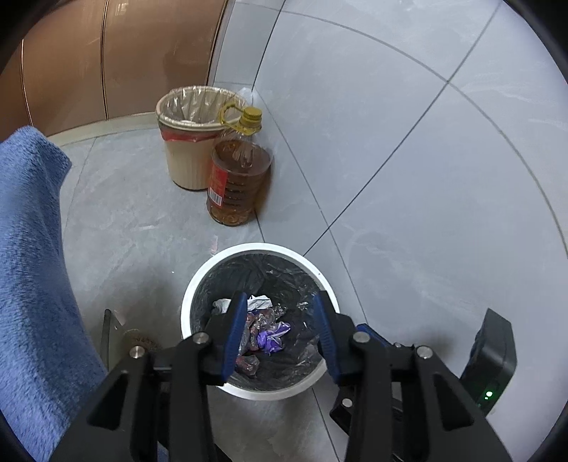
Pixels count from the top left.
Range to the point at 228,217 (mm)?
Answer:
631
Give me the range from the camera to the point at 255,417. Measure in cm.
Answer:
40.4
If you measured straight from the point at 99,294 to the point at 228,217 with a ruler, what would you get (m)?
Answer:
0.450
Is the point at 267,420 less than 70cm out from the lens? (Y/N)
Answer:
Y
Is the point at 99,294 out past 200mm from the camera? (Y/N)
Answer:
Y
